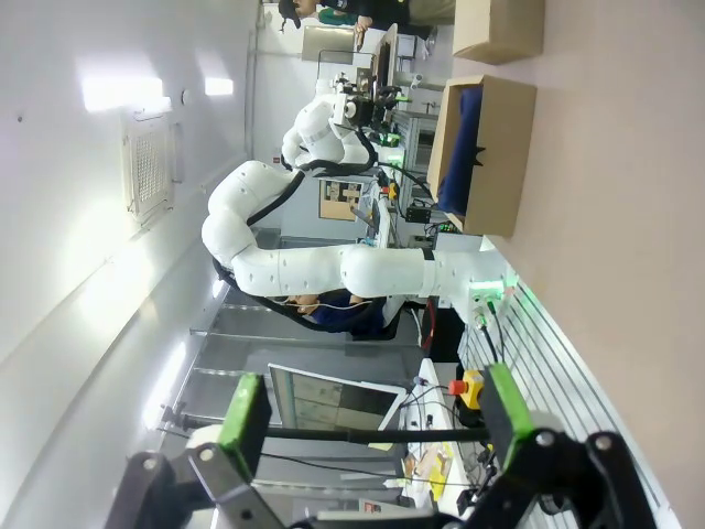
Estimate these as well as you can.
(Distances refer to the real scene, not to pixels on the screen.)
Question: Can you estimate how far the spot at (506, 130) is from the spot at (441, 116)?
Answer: 0.24 m.

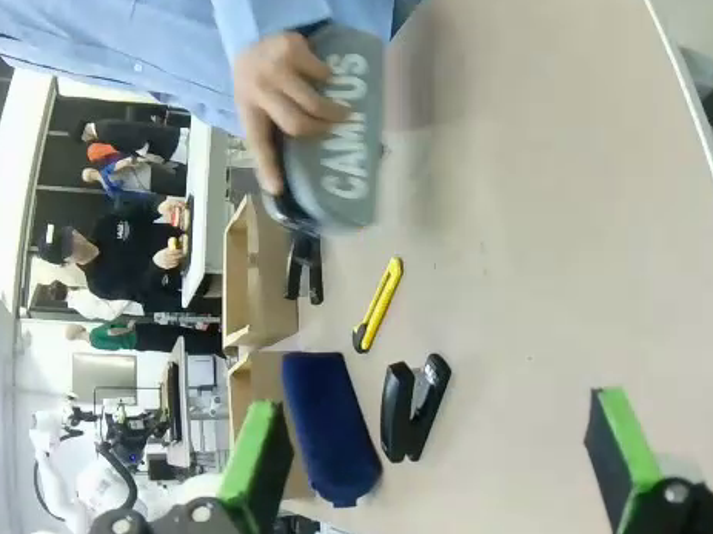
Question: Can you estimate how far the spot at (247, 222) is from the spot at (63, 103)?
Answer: 5.62 m.

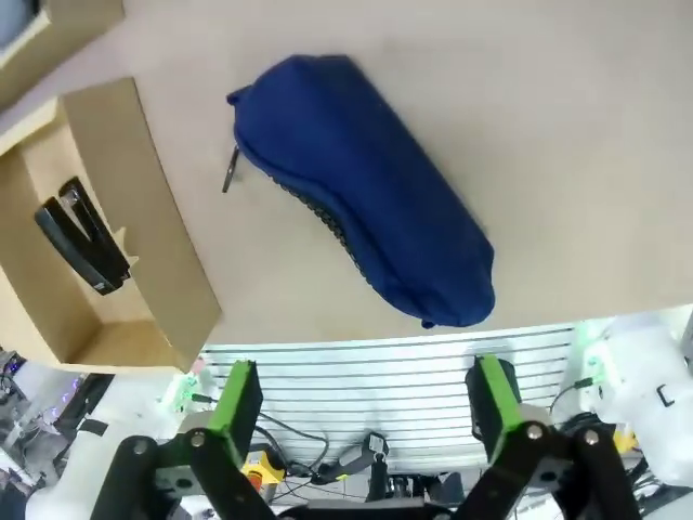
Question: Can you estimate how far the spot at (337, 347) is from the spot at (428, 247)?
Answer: 0.37 m.

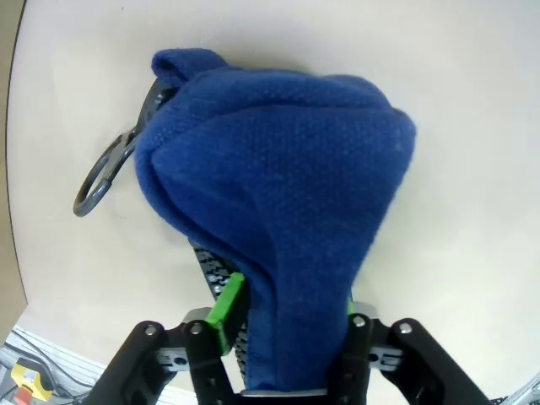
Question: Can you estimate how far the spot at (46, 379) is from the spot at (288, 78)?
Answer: 0.72 m.

